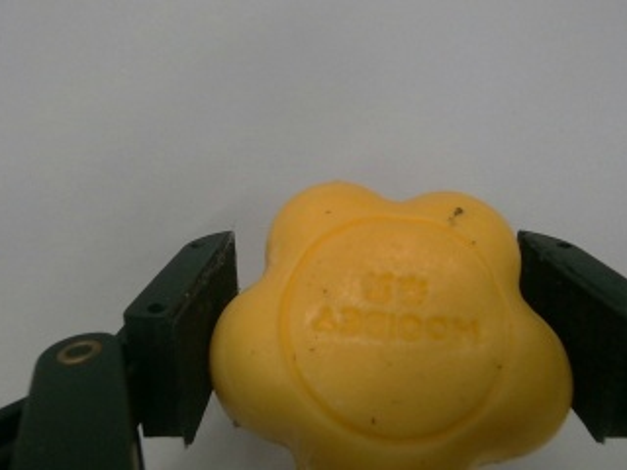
Pixel (600, 312) vs pixel (575, 20): is the first one farther from the camera?
No.
Quick one: depth of the yellow flower-shaped soap at (388, 328)?
The yellow flower-shaped soap at (388, 328) appears at a camera distance of 66 millimetres.
Compute the depth of pixel (580, 337) in camera coordinates.
Along the camera's viewing axis, pixel (580, 337) is 73 millimetres out.
Is pixel (490, 194) nearer the camera than pixel (343, 265) is?
No.
